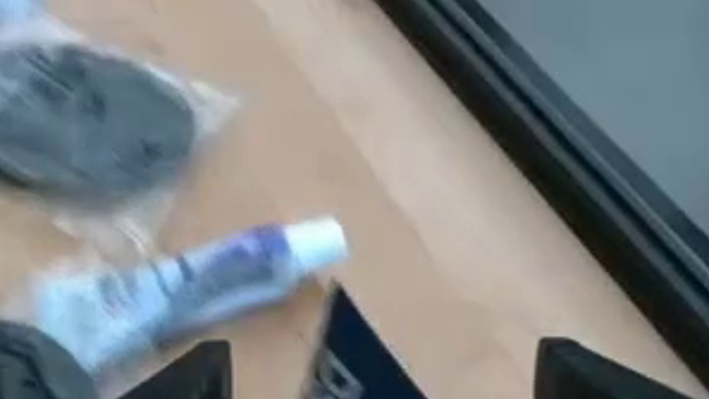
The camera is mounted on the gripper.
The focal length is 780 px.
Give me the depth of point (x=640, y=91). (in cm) 200.6 cm or so.
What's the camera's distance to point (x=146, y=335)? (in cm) 22.9 cm or so.
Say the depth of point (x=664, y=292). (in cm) It's about 28.9 cm away.
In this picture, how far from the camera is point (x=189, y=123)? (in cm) Depth: 30.1 cm.
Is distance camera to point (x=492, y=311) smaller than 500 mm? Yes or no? Yes.
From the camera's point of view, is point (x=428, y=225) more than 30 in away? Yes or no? No.
